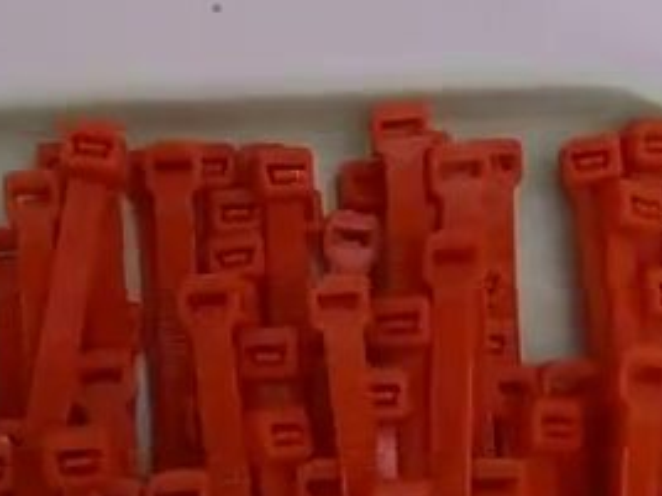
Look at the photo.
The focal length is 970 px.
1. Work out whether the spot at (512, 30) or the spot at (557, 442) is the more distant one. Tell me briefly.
Looks like the spot at (512, 30).
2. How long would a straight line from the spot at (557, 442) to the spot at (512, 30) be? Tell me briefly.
About 81 millimetres, straight-line.
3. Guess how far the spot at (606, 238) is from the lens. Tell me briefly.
166 millimetres.
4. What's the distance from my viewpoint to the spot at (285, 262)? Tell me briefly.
The depth is 157 millimetres.
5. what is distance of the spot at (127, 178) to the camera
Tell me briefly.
154 millimetres, roughly.
